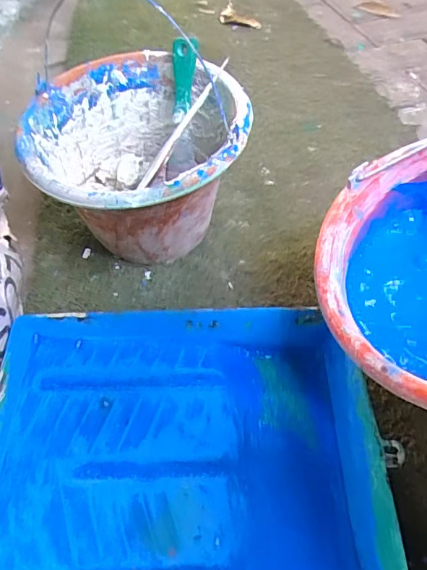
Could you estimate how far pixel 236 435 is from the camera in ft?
1.447

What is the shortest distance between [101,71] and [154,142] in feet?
0.368

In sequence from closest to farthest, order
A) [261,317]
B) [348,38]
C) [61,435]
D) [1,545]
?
[1,545] < [61,435] < [261,317] < [348,38]

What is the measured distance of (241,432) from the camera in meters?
0.445

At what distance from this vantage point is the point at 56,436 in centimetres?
42.4

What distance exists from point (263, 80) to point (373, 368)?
643 millimetres

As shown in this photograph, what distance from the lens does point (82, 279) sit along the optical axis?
56.7 centimetres

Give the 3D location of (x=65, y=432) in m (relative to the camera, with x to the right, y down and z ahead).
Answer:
(-0.138, 0.137, 0.427)

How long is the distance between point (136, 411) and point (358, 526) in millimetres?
221

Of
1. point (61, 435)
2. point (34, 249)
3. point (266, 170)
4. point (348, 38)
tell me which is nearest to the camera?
point (61, 435)

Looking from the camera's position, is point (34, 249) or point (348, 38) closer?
point (34, 249)

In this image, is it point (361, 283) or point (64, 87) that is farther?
point (64, 87)

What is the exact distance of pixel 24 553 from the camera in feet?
1.221

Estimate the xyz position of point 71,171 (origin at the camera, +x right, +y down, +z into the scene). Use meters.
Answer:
(-0.179, -0.143, 0.576)

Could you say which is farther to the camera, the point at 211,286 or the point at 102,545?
the point at 211,286

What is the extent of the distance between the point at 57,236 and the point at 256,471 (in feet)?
1.308

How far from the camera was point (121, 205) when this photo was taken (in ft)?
1.392

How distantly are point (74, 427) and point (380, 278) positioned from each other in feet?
1.061

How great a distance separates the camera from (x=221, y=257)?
0.590 m

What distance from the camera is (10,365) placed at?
0.436m

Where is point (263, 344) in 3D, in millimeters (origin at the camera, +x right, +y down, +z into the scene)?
(54, 64, 493)

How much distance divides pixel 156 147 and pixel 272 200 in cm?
17.8

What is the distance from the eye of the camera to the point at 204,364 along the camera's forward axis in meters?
0.476
